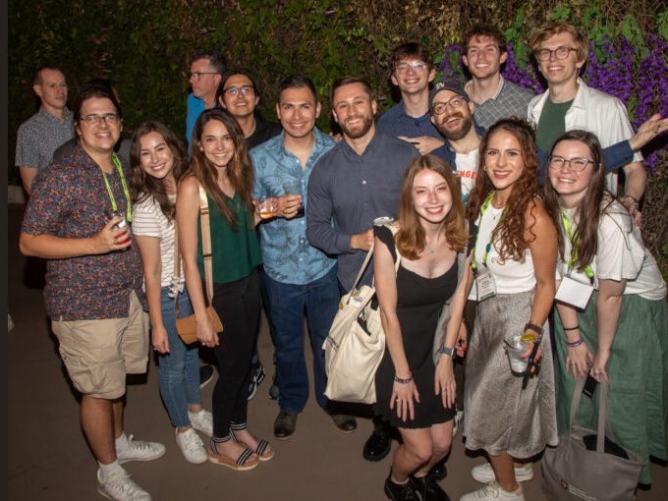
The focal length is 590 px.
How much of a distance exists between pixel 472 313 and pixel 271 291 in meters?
1.40

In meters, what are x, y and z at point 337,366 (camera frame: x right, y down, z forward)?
(0.02, 0.61, 3.11)

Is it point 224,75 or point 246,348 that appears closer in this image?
point 246,348

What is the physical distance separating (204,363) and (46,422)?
50.5 inches

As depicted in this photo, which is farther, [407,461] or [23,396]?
[23,396]

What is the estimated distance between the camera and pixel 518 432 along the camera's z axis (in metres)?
3.08

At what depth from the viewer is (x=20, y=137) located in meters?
5.07

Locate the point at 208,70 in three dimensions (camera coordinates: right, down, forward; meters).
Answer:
(-1.08, -1.56, 5.15)

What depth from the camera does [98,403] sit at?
11.2 ft

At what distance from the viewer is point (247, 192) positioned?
3652mm

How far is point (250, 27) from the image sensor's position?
19.6 feet

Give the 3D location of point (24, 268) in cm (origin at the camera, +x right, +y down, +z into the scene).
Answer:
(-396, 23, 765)

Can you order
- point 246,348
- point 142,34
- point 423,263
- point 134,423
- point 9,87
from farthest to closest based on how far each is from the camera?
point 9,87, point 142,34, point 134,423, point 246,348, point 423,263

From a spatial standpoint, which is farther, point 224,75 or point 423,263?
point 224,75

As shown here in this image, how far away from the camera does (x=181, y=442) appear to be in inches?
158

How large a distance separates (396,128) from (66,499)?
126 inches

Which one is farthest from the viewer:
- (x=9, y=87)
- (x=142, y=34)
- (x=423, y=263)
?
(x=9, y=87)

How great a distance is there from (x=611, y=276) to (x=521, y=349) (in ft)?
1.89

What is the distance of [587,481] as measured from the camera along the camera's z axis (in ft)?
9.73

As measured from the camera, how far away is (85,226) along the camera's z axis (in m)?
3.17

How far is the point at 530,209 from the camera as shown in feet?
9.44

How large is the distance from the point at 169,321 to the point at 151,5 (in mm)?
5240

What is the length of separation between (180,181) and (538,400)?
2323 millimetres
